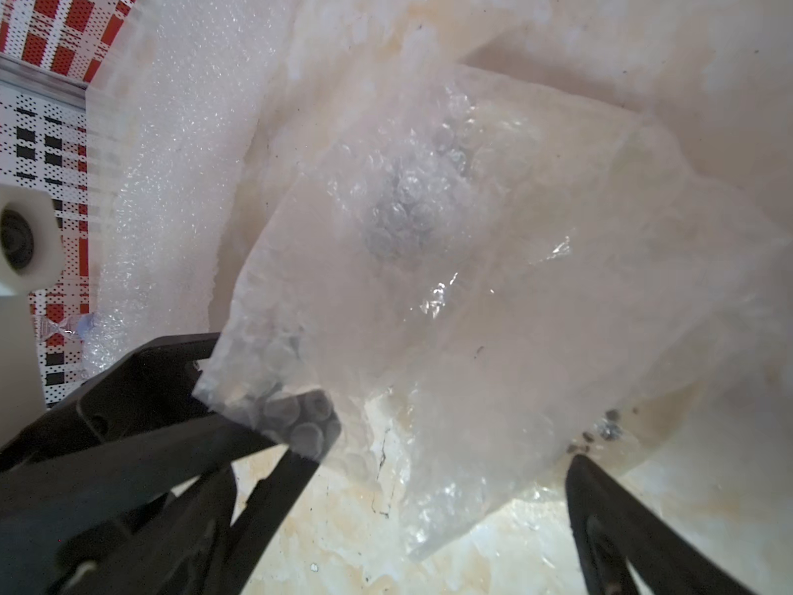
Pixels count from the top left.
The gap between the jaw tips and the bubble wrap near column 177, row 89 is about 0.446 meters.
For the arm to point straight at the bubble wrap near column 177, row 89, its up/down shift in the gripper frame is 0.111 meters up.
